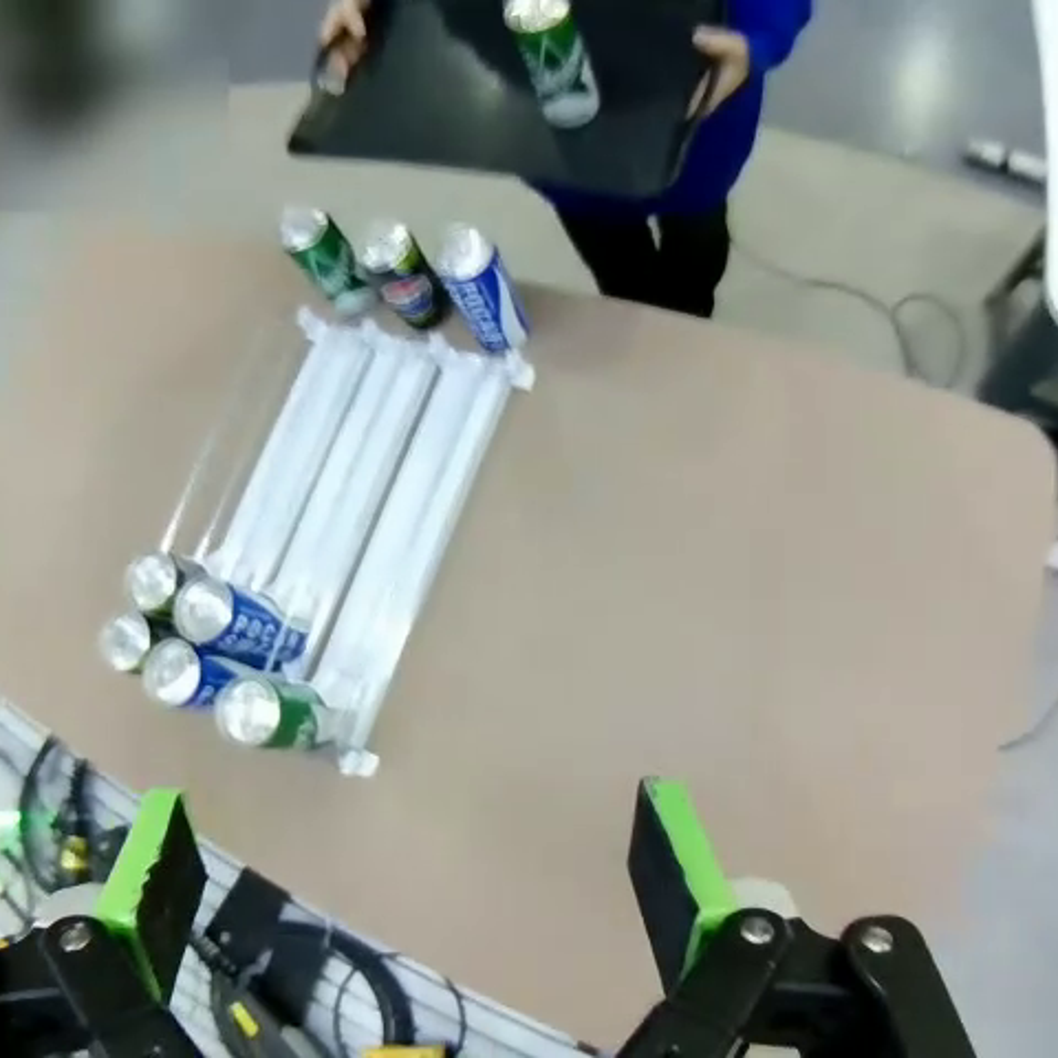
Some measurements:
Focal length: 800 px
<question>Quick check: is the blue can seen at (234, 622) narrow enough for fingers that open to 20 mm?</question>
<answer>no</answer>
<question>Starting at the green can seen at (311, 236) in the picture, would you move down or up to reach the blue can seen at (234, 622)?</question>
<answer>down</answer>
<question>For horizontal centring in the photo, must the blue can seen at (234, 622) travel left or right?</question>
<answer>right</answer>
